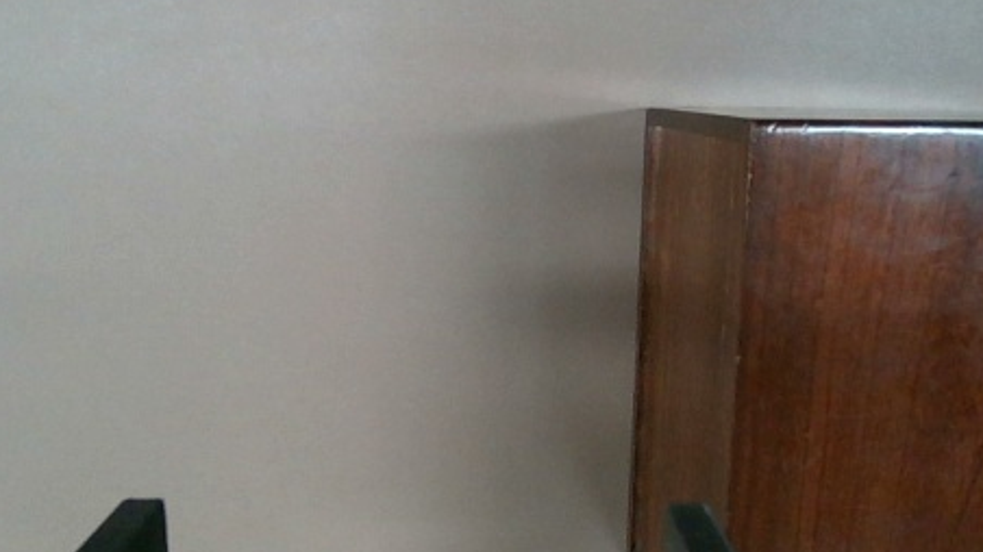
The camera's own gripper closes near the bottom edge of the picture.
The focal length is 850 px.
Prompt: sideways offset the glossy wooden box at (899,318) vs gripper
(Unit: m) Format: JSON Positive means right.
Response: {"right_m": 0.216}

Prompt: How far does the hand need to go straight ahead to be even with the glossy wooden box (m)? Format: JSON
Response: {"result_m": 0.237}

